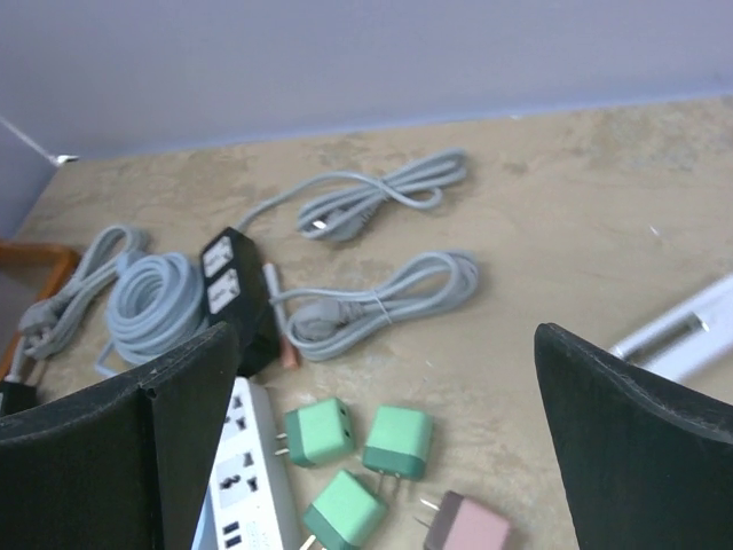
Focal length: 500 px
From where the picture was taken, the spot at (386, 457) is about 0.344 metres away.
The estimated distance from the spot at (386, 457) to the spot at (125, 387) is 0.275 metres.
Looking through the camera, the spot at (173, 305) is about 0.472 metres away.
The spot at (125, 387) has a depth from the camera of 0.098 metres.
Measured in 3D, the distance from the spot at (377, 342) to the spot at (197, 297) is 0.185 metres.
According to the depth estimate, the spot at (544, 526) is 0.309 metres from the camera.
